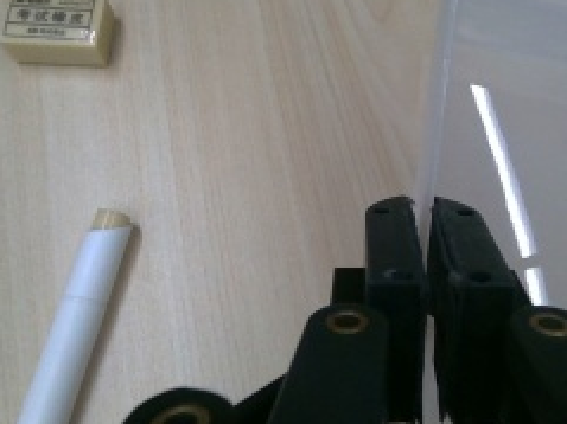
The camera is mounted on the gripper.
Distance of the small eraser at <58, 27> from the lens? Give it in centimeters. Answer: Depth: 19.2 cm.
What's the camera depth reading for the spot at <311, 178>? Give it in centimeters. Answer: It's 18.6 cm away.
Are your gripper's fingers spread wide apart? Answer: No, the fingers are nearly closed together.
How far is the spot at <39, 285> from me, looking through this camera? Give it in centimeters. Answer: The spot at <39, 285> sits about 17.8 cm away.
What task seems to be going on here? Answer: Possibly sorting small items into a container
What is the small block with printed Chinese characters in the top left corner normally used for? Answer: It looks like an eraser, which is used for rubbing out pencil marks.
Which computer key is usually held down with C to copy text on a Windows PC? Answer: The Ctrl key
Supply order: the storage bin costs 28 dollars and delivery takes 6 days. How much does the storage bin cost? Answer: 28 dollars
